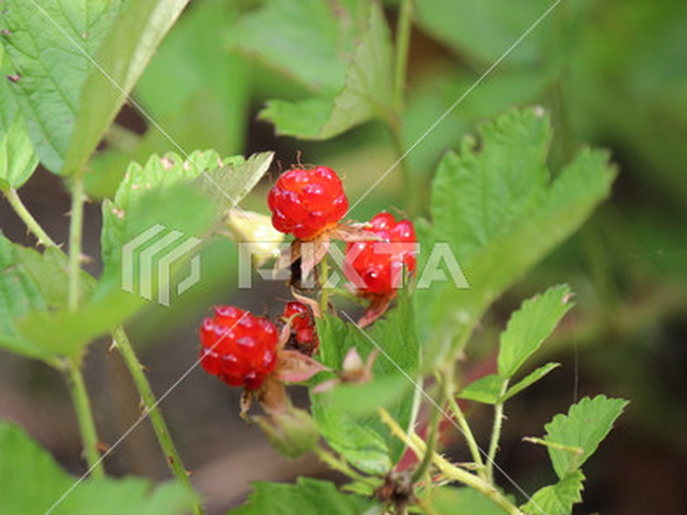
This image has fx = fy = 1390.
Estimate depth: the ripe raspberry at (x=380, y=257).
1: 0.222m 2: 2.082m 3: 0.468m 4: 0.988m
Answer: 1: 0.222m
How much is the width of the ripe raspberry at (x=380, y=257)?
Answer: 0.011m.
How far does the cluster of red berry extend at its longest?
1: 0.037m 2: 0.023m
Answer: 1: 0.037m
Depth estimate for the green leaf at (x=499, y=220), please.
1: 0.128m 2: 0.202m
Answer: 2: 0.202m
